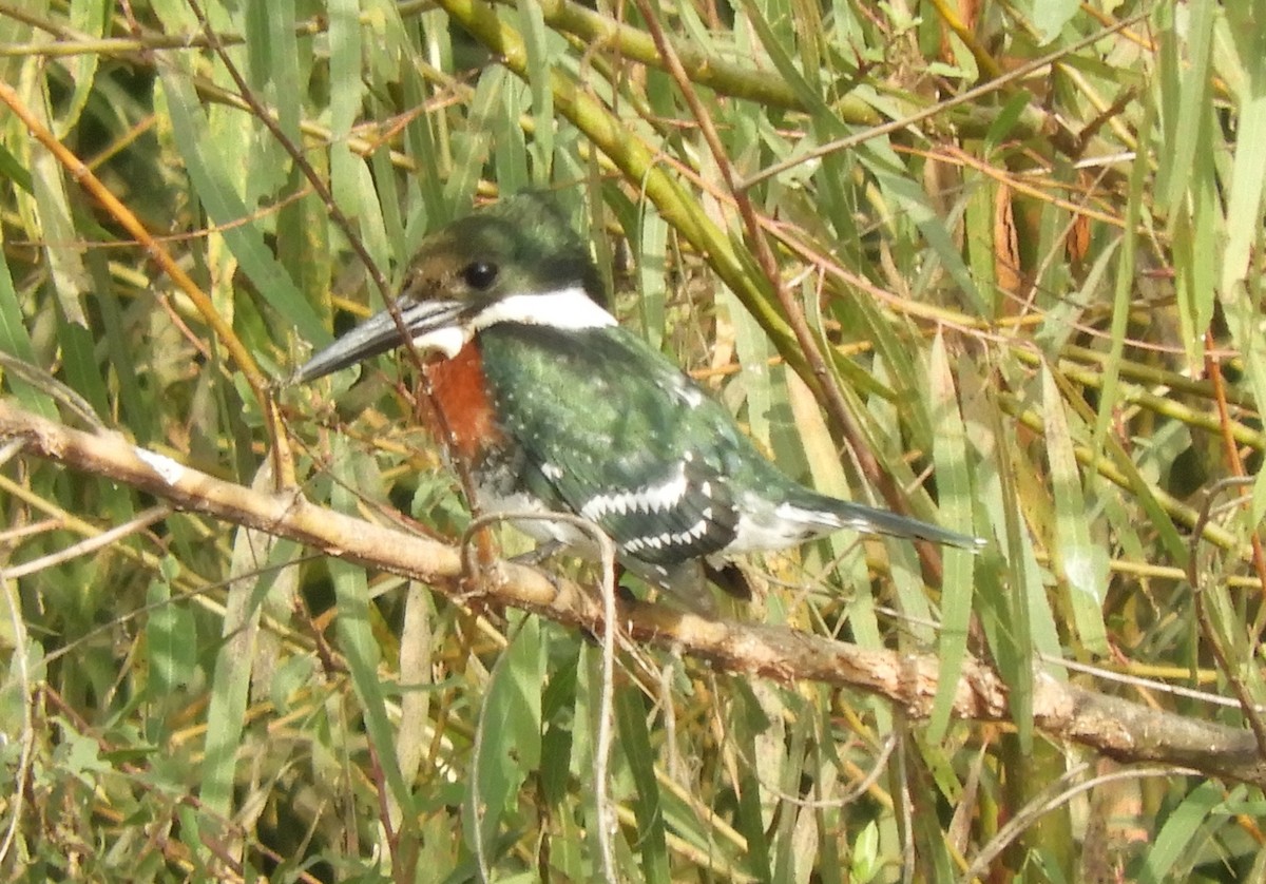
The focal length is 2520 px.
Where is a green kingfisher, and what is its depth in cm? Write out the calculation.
Location: (589, 410)
Endpoints: (406, 279), (974, 548)
Apparent size = sqrt((974 - 406)**2 + (548 - 279)**2) = 628 px
True size ~ 16.0 cm
Distance from the camera = focal length * true size / apparent size = 2520 * 16.0 / 628 = 64.2 cm
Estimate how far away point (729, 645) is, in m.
0.583
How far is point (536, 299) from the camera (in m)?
0.682
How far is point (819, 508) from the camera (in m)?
0.614
